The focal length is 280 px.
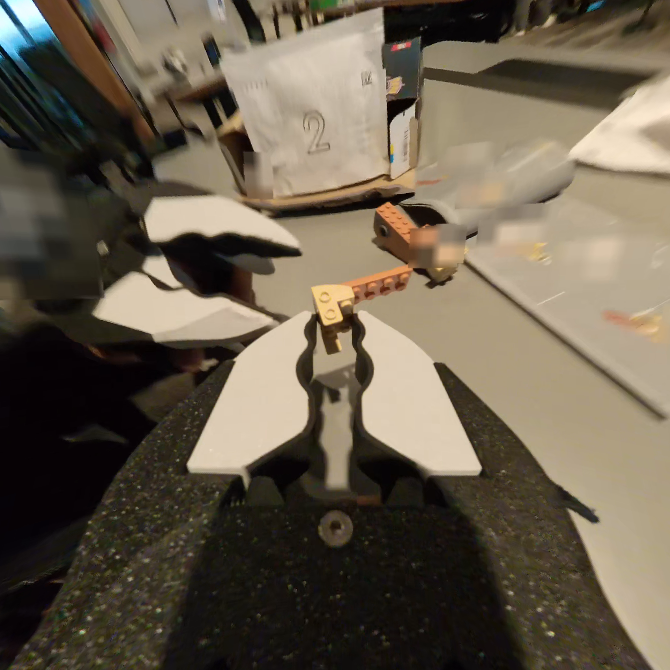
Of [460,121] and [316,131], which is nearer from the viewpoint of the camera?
[316,131]

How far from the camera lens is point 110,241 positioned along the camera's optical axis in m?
0.150

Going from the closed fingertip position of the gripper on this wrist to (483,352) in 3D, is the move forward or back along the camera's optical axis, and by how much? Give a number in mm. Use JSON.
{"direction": "forward", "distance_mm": 55}

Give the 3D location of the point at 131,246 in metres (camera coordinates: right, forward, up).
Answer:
(-0.114, 0.157, 0.049)

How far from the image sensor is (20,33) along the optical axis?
4130mm

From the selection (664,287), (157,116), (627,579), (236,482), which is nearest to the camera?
(236,482)

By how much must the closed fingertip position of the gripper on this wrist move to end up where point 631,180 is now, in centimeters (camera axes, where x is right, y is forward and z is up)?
(28.4, 12.5, 13.9)

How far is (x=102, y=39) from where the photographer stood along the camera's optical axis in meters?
1.902

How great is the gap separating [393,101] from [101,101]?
2.247 m

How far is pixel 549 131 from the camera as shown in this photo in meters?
0.352

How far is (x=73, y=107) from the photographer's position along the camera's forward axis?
143.7 cm

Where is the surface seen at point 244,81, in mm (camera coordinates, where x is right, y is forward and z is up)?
(-100, 308, 277)

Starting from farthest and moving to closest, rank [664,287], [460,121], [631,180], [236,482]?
[460,121]
[631,180]
[664,287]
[236,482]

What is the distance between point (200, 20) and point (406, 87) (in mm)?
7487

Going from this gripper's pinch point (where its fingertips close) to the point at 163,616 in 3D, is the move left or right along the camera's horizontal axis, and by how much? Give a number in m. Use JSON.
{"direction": "left", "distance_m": 0.024}

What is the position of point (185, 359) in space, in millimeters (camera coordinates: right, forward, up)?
(-95, 179, -16)

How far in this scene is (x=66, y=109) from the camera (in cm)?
162.2

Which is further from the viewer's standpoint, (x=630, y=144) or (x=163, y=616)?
(x=630, y=144)

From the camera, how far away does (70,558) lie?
17.4 centimetres

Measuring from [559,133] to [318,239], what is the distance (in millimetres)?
325

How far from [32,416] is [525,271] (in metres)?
0.407

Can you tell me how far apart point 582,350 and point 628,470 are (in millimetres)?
70

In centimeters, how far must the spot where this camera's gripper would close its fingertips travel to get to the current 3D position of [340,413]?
8.3

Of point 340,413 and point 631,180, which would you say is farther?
point 631,180

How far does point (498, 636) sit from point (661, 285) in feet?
0.884

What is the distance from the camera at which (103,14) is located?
4449 millimetres

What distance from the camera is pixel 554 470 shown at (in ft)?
0.495
